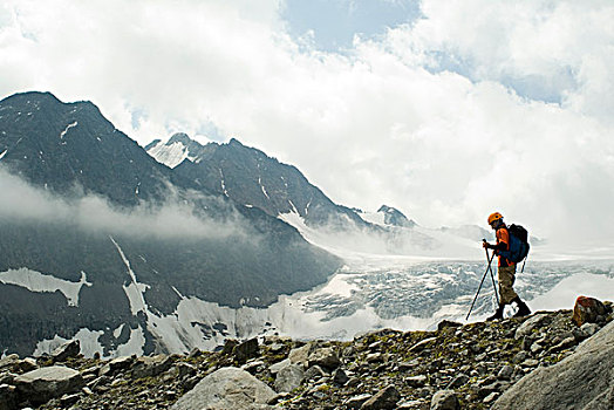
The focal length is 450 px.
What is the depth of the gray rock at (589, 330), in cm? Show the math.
Edges: (580, 328), (599, 328)
True size ≈ 38.9 cm
Size in the image = 599 - 580 = 19 px
Depth = focal length × true size / size in the image = 450 × 38.9 / 19 = 921.3 cm
